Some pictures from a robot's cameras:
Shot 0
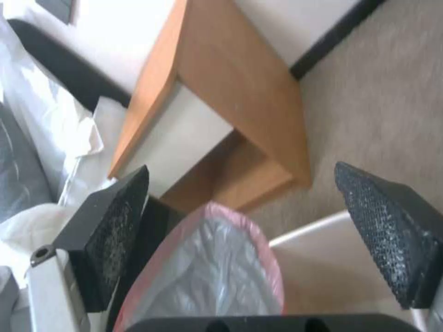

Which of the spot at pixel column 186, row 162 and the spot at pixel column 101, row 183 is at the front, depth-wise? The spot at pixel column 186, row 162.
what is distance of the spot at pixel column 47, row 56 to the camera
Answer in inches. 30.2 inches.
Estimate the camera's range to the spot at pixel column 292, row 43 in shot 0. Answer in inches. 28.8 inches.
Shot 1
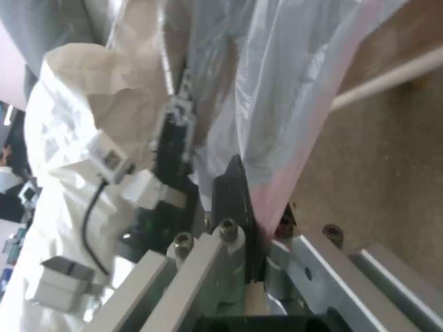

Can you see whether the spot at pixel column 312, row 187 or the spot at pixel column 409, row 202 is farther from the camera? The spot at pixel column 312, row 187.
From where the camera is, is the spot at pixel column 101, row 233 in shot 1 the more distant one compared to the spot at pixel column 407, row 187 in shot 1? Nope.
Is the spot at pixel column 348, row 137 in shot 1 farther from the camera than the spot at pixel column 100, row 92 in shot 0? Nope.
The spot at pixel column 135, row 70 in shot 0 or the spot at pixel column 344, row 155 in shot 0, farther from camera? The spot at pixel column 135, row 70 in shot 0.
